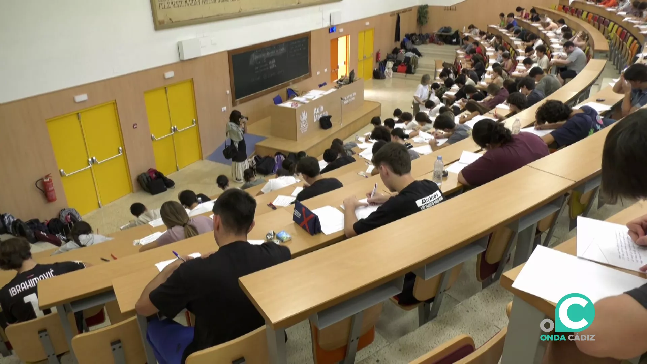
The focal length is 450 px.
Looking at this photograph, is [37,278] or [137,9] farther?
[137,9]

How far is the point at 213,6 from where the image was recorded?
891cm

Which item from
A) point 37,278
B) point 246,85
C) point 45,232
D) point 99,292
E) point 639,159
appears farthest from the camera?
point 246,85

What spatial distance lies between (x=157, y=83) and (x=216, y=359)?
732 centimetres

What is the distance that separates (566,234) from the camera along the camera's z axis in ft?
11.7

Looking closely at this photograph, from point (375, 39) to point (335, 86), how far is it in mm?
5095

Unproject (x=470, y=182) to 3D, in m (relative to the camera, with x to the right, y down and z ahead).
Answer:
(1.17, 0.00, 3.55)

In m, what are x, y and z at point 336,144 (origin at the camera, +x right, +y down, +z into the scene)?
(0.21, -0.59, 7.10)

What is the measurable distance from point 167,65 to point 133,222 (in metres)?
3.63

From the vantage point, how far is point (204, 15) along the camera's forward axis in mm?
8758

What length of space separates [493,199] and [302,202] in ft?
4.88

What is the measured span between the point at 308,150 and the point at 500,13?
1275 centimetres

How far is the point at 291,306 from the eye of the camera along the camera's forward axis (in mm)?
1803

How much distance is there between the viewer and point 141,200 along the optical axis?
26.5ft

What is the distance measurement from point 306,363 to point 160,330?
0.88m

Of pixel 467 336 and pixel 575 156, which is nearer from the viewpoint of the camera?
pixel 467 336

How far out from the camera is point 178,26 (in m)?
8.34

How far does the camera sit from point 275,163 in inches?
356

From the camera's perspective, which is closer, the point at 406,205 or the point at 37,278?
the point at 406,205

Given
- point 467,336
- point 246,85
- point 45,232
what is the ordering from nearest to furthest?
point 467,336 < point 45,232 < point 246,85

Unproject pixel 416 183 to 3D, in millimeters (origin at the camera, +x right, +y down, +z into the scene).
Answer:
(617, 12, 2955)

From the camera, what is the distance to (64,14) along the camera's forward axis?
662 cm

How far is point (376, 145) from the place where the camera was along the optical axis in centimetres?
524
